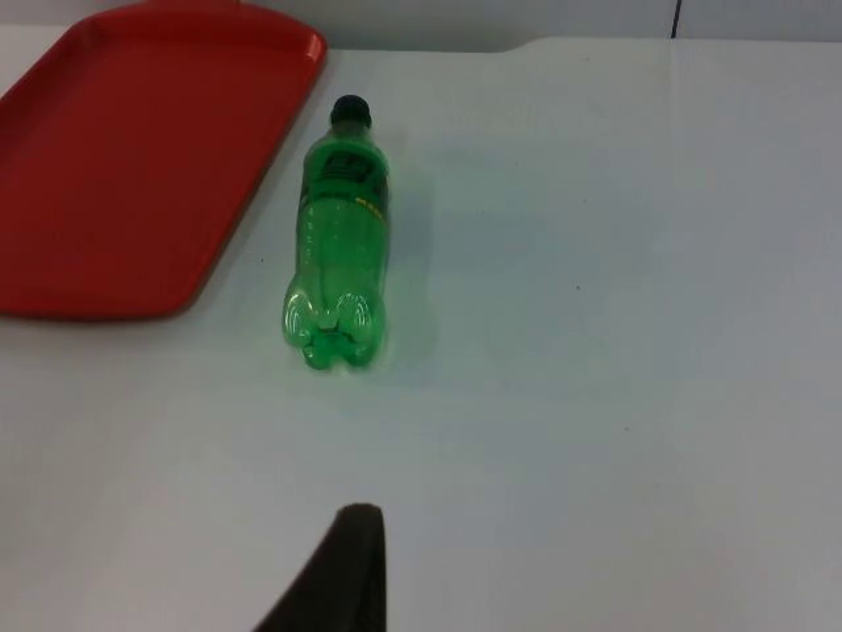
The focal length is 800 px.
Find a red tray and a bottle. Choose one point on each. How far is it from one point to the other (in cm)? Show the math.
Red tray: pixel (141, 132), depth ≈ 66.8 cm
Bottle: pixel (334, 315), depth ≈ 46.0 cm
Gap across the image ≈ 24.0 cm
Depth gap = 66.8 − 46.0 = 20.8 cm
Distance = √(gap across the image² + depth gap²) = √(24.0² + 20.8²) = 31.8 cm
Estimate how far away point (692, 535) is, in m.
0.411
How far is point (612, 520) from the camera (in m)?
0.419
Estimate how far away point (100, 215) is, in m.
0.603
